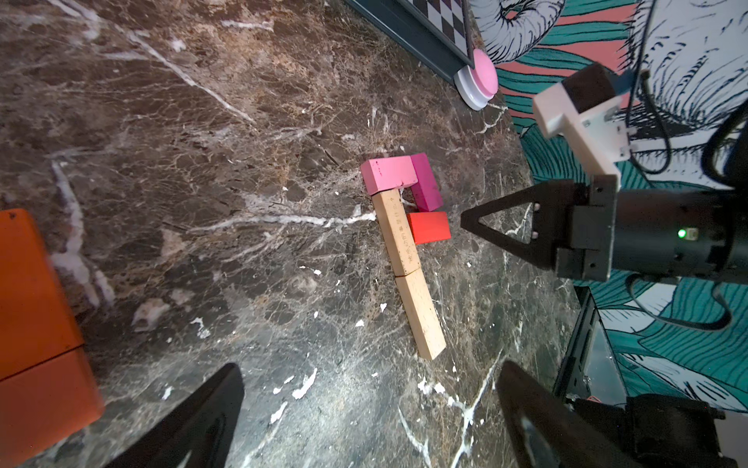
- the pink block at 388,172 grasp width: 0.03 m
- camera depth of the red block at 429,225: 0.27 m
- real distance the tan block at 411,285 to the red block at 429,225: 0.06 m
